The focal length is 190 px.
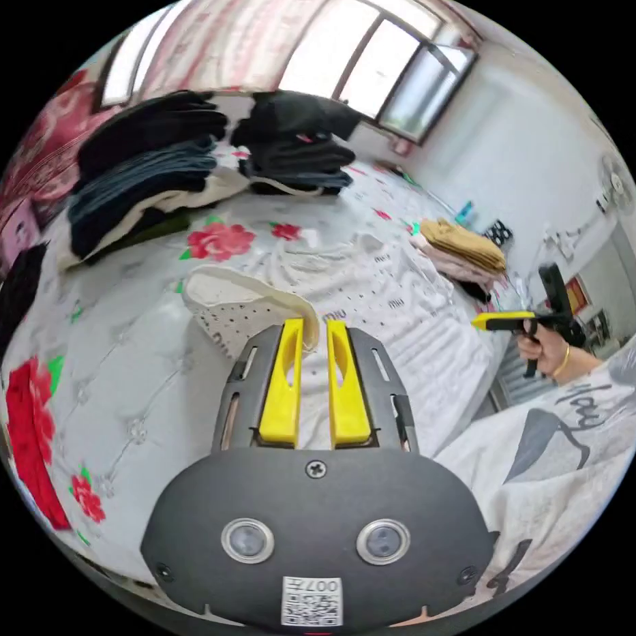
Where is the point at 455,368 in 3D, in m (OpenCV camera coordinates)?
(0.354, 0.129, 0.412)

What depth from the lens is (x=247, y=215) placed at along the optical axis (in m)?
0.504

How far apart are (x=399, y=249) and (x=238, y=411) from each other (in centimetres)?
68.1

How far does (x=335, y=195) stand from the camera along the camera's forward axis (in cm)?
77.7

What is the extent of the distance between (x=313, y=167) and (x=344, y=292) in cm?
55.2

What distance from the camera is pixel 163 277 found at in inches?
12.62

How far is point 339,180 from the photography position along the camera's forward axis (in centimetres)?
68.3

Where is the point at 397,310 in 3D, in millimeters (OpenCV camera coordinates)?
(195, -19, 451)

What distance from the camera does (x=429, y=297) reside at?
0.526m

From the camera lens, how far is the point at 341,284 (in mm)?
439

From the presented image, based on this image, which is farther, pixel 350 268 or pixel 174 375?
pixel 350 268

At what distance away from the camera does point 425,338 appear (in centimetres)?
43.1

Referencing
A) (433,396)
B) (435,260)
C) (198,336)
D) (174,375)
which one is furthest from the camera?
(435,260)

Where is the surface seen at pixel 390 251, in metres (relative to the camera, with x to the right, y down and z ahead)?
(0.235, -0.217, 0.583)

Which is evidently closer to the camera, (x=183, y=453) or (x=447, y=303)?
(x=183, y=453)

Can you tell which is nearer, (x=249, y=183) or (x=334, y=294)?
(x=334, y=294)

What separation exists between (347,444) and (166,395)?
29.8 cm

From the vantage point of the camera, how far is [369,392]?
7.5 cm

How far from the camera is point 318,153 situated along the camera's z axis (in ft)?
1.865

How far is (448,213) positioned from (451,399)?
220.5cm

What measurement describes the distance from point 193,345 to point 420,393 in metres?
0.437

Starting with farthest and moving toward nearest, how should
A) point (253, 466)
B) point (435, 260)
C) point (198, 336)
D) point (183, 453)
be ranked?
point (435, 260) → point (198, 336) → point (183, 453) → point (253, 466)

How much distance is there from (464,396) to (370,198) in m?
1.005
